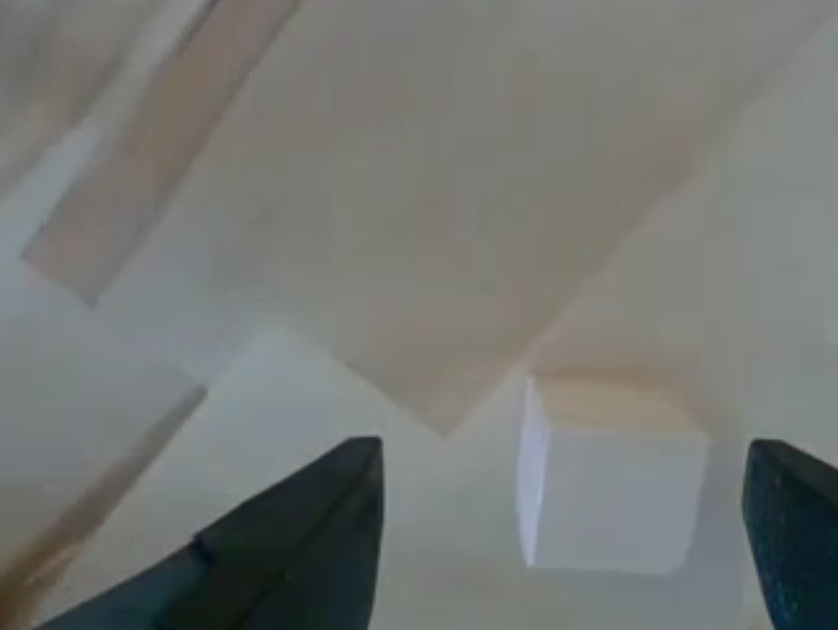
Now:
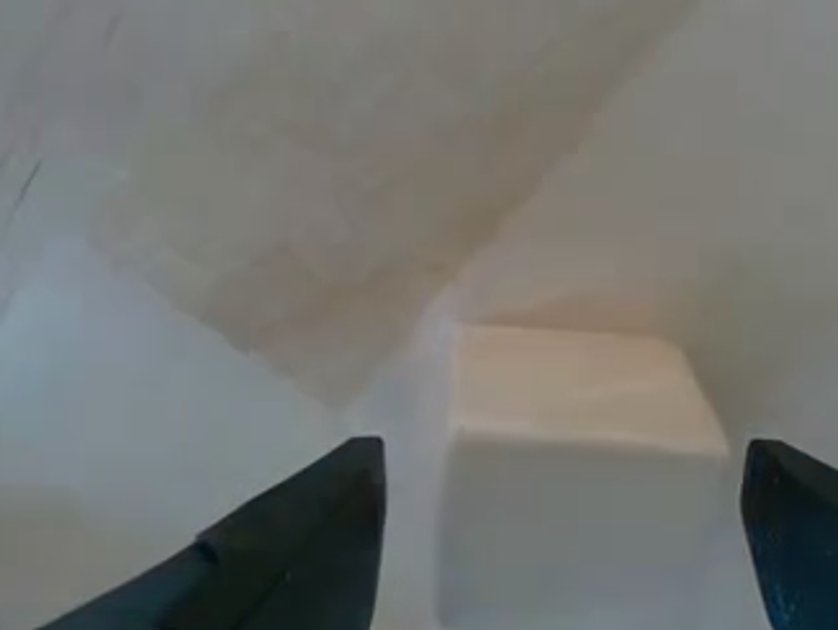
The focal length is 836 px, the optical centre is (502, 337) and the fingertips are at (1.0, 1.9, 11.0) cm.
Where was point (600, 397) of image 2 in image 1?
[634, 413]
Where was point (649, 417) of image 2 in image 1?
[658, 428]
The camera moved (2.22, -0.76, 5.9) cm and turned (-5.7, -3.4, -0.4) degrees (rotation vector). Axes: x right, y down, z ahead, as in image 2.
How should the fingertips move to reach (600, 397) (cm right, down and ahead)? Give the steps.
In image 1: (634, 413)
Lens distortion: small
With the camera's turn undone = (634, 413) rotated by (5.7, 3.4, 0.4) degrees = (685, 331)
Parallax in x = 685 - 600 = 85 px
Pixels from centre = 685 - 502 = 183 px
Depth = (focal length · move right - pixels from centre · move ahead) / parallax = (836 · 2.22 - 183 · 5.9) / 85 = (1855.92 - 1079.7) / 85 = 776.22 / 85 = 9.1 cm
Right of the camera = (x - centre x) · depth / focal length = (600 - 502) · 9.1 / 836 = 1.1 cm
Down from the camera = (y - centre y) · depth / focal length = (397 - 337) · 9.1 / 836 = 0.7 cm
From the fingertips = (right, down, depth) - fingertips = (1.1, 0.7, 9.1) - (1.0, 1.9, 11.0) = (0.1, -1.2, -1.9) cm
Would the fingertips close on that exact spot? maybe
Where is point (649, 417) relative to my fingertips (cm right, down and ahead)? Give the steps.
In image 1: (658, 428)
Lens distortion: small
With the camera's turn undone = (658, 428) rotated by (5.7, 3.4, 0.4) degrees = (709, 346)
Parallax in y = 346 - 417 = -71 px
Pixels from centre = 346 - 337 = 9 px
Depth = (focal length · move down - pixels from centre · move ahead) / parallax = (836 · (-0.76) - 9 · 5.9) / (-71) = (-635.36 - 53.1) / (-71) = -688.46 / (-71) = 9.7 cm
Right of the camera = (x - centre x) · depth / focal length = (649 - 502) · 9.7 / 836 = 1.7 cm
Down from the camera = (y - centre y) · depth / focal length = (417 - 337) · 9.7 / 836 = 0.9 cm
From the fingertips = (right, down, depth) - fingertips = (1.7, 0.9, 9.7) - (1.0, 1.9, 11.0) = (0.7, -1.0, -1.3) cm
Would the fingertips close on that exact spot? maybe
